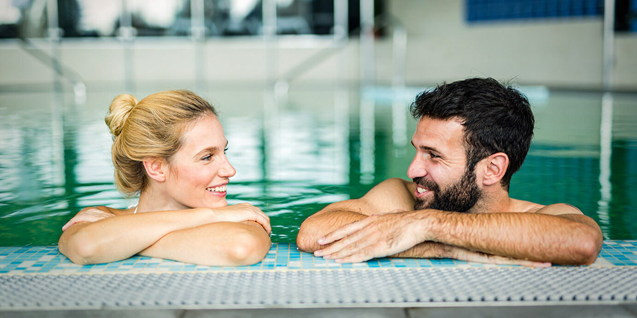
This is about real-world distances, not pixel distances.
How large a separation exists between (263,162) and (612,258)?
11.5ft

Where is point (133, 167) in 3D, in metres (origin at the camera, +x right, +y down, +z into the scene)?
(-0.70, 0.03, 2.38)

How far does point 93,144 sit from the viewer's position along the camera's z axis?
20.4ft

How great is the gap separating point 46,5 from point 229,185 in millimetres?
14729

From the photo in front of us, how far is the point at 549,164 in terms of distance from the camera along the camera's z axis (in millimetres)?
5152

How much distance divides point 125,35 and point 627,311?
16.9 metres

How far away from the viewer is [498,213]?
2.06m

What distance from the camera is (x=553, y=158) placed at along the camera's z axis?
5.43 m

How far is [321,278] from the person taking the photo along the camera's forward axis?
1990 mm

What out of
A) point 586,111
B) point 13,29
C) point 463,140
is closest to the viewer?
point 463,140

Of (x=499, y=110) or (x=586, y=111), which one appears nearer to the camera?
(x=499, y=110)

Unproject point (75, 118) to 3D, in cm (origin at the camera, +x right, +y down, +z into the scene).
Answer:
(-335, -55, 869)

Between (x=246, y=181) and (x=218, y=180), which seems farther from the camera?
(x=246, y=181)

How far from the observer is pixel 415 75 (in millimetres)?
16547

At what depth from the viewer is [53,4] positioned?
16.7m

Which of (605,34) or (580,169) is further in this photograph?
(605,34)

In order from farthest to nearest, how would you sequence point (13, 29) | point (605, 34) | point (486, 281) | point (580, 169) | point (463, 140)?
point (13, 29) > point (605, 34) > point (580, 169) > point (463, 140) > point (486, 281)

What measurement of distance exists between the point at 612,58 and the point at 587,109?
2479mm

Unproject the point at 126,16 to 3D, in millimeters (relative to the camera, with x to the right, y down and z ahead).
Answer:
(-5216, -3892, 17125)

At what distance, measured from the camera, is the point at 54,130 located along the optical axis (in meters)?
7.40

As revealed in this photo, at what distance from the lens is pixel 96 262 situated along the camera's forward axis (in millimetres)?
2137

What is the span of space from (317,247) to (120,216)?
71cm

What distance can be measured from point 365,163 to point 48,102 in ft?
28.3
